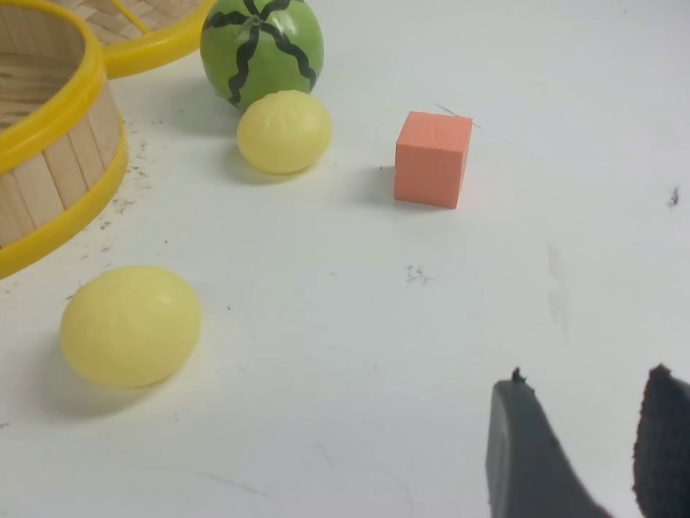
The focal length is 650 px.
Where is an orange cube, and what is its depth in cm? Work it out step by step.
Pixel: (433, 142)
Endpoints: (422, 203), (437, 114)
Apparent size = √((437 - 422)² + (203 - 114)²) = 90 px
Actual size ≈ 4.6 cm
Distance = focal length × actual size / apparent size = 650 × 4.6 / 90 = 33.2 cm
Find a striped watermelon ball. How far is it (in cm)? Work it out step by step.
Pixel: (261, 47)
Endpoints: (200, 55), (323, 55)
Apparent size = 323 - 200 = 123 px
Actual size ≈ 7.2 cm
Distance = focal length × actual size / apparent size = 650 × 7.2 / 123 = 38.0 cm
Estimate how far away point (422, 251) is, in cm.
32.0
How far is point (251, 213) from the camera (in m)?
0.35
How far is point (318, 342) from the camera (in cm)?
28.2
